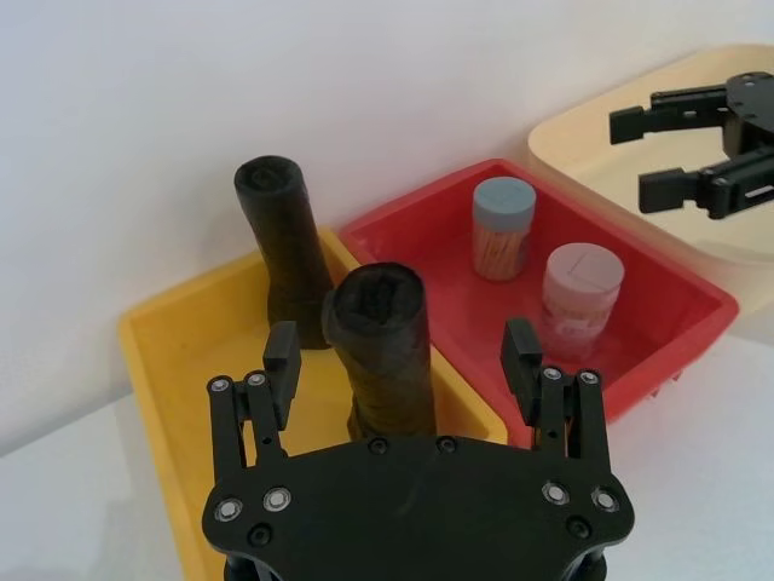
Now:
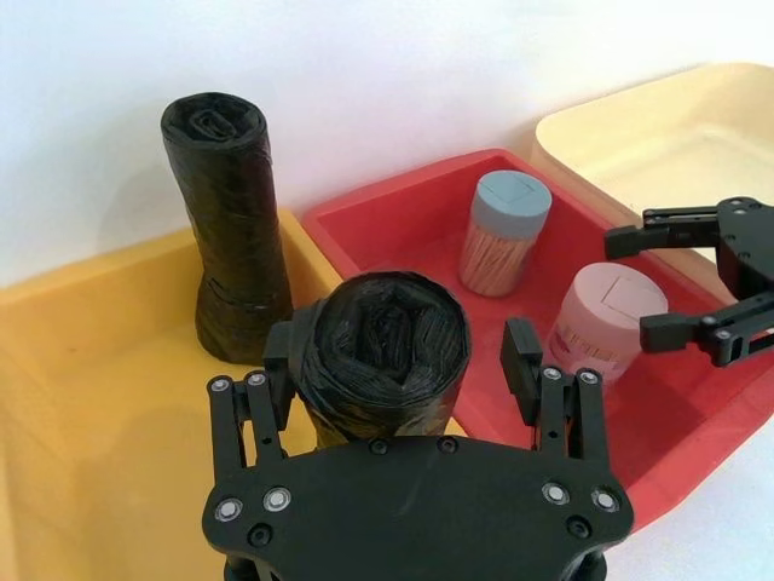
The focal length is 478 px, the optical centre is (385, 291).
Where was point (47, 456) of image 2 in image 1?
[177, 417]
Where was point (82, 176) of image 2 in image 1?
[184, 222]
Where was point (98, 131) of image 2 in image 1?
[192, 190]
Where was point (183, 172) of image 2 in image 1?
[250, 213]
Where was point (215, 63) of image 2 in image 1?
[265, 132]
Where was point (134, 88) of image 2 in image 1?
[213, 159]
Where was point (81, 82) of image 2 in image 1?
[181, 161]
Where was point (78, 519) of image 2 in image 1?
[201, 459]
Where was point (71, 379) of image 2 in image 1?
[185, 367]
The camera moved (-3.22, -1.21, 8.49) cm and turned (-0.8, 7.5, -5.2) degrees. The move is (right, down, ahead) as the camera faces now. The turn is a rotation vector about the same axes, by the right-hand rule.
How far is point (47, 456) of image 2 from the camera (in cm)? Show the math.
Same point in image 1: (177, 417)
Lens distortion: small
Without the rotation = (177, 417) rotated by (0.8, -7.5, 5.2) degrees = (87, 395)
Parallax in y = 395 - 456 = -61 px
Pixels from centre = 395 - 291 = 104 px
Depth = (focal length · move down - pixels from centre · move ahead) / parallax = (478 · (-1.21) - 104 · 8.49) / (-61) = (-578.38 - 882.96) / (-61) = -1461.34 / (-61) = 24.0 cm
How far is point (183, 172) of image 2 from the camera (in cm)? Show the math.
Same point in image 1: (250, 213)
Lens distortion: small
Without the rotation = (250, 213) rotated by (0.8, -7.5, 5.2) degrees = (188, 187)
Parallax in y = 187 - 172 = 15 px
Pixels from centre = 187 - 291 = -104 px
Depth = (focal length · move down - pixels from centre · move ahead) / parallax = (478 · (-1.21) - (-104) · 8.49) / 15 = (-578.38 - (-882.96)) / 15 = 304.58 / 15 = 20.3 cm
